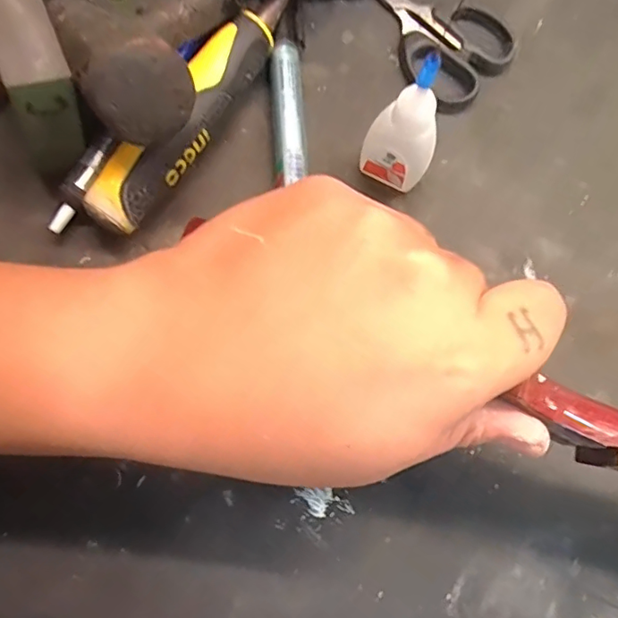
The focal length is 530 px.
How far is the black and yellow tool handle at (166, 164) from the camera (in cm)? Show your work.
Edges: (269, 26), (93, 220)
Actual size ≈ 13.1 cm
Apparent size = √((269 - 93)² + (220 - 26)²) = 262 px
Distance = focal length · actual size / apparent size = 530 · 13.1 / 262 = 26.5 cm
